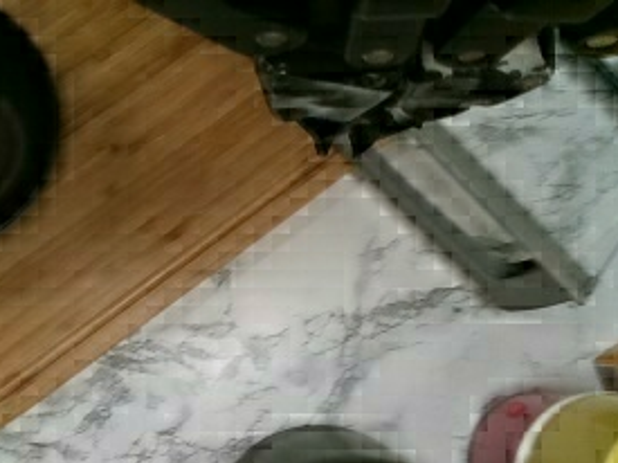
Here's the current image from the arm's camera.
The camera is 49.6 centimeters above the countertop.
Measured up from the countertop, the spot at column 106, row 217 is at 1.7 centimeters.
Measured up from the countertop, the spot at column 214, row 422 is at 0.0 centimeters.
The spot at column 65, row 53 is 1.9 centimeters above the countertop.
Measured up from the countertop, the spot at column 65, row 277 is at 1.8 centimeters.
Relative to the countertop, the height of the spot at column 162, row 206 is 1.6 centimeters.
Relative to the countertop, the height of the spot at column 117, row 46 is 2.0 centimeters.
